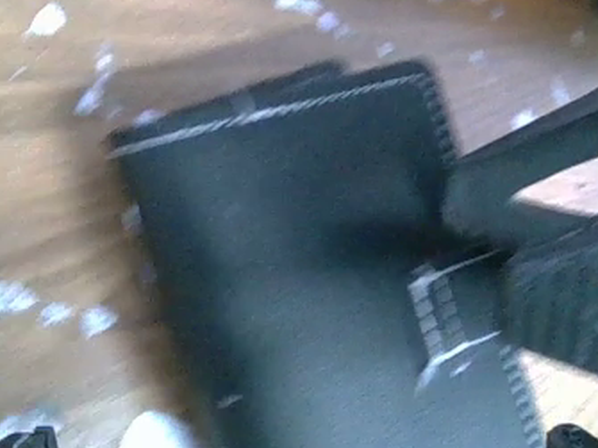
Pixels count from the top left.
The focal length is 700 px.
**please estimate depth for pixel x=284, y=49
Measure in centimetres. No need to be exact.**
17

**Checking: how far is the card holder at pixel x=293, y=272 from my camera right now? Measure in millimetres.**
129

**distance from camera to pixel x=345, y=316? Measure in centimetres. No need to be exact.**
13

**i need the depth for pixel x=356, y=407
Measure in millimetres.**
134

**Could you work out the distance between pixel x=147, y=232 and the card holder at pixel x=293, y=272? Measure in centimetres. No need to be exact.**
3

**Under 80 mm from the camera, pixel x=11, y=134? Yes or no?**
No

